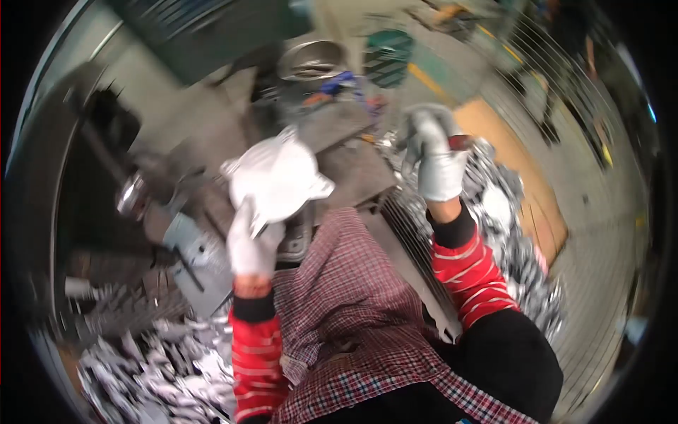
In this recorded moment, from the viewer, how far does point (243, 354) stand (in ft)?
0.890

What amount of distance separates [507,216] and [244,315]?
1.060 meters

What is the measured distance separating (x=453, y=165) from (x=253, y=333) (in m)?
0.354

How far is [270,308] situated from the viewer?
30.5 centimetres

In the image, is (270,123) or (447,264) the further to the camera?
(270,123)

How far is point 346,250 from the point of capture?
0.538 meters

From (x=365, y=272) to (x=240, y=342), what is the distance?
329 mm

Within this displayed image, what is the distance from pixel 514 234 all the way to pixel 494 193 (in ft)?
0.794

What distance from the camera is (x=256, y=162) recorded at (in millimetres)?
333

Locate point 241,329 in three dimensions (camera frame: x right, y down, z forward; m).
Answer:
(-0.146, 0.189, 0.276)

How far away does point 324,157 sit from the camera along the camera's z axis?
0.757 metres

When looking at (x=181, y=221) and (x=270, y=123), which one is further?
(x=181, y=221)

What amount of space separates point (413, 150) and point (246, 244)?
0.255 meters

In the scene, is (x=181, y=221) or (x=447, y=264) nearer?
(x=447, y=264)

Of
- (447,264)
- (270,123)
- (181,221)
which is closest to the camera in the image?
(447,264)

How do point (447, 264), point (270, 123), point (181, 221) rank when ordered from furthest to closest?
1. point (181, 221)
2. point (270, 123)
3. point (447, 264)

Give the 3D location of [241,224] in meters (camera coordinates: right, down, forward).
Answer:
(-0.135, 0.025, 0.289)

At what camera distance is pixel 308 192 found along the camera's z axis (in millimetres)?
317

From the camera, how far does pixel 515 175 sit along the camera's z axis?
863mm

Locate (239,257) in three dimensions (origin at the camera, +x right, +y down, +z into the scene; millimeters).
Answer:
(-136, 72, 282)

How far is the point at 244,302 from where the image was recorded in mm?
280

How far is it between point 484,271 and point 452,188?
17.0 cm

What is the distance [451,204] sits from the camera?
0.248 meters
